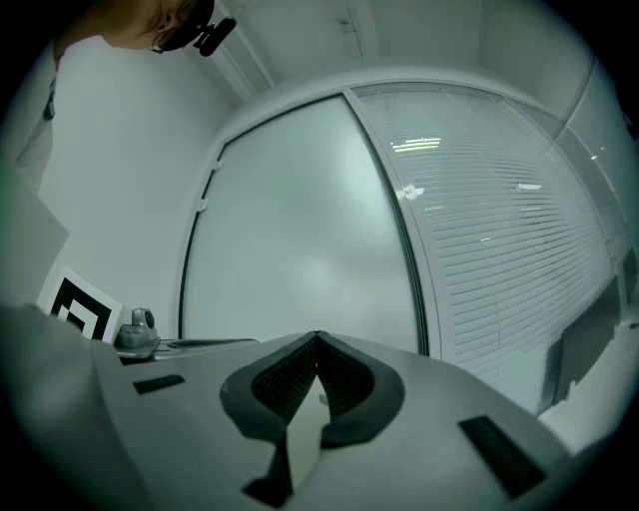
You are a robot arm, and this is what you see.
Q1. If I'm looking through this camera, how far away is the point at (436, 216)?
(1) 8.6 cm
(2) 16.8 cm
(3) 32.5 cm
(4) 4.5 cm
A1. 3

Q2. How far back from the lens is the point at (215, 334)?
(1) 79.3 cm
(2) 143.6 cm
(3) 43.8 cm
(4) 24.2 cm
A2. 3

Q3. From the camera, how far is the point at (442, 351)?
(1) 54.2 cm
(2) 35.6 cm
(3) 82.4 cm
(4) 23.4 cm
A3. 4

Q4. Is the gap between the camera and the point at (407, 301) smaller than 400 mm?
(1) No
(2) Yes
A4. 2

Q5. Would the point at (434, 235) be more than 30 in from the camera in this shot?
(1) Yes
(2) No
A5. 2

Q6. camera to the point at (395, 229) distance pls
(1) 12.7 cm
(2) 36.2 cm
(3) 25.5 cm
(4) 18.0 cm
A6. 2

